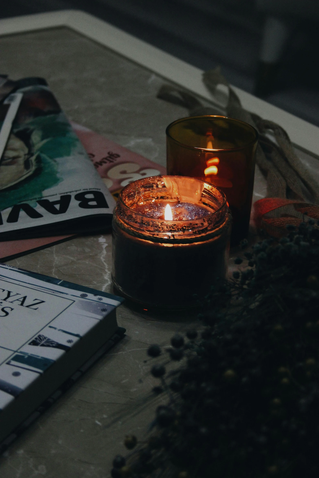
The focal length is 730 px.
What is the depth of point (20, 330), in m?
0.464
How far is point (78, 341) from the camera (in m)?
0.458
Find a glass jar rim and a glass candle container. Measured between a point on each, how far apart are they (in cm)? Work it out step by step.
Glass jar rim: at (171, 225), depth ≈ 48.5 cm
Glass candle container: at (169, 241), depth ≈ 48.2 cm
Offset in the image plane ≈ 1.0 cm
Depth offset = 48.5 - 48.2 = 0.3 cm
Total distance = √(offset in the image plane² + depth offset²) = √(1.0² + 0.3²) = 1.0 cm
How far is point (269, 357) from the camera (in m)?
0.400
